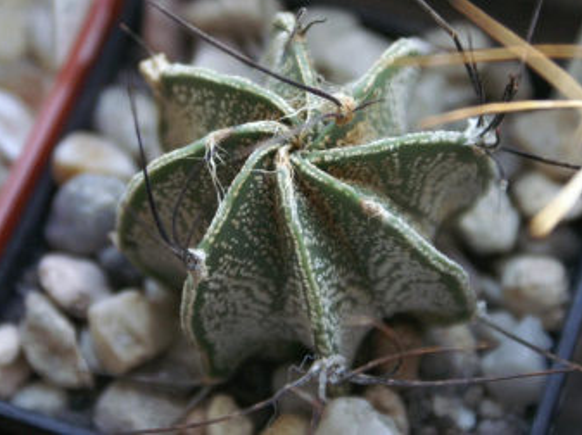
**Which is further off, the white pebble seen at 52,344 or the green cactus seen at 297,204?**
The white pebble.

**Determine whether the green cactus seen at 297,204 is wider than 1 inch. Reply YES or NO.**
YES.

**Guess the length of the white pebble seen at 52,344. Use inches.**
About 0.6 inches.

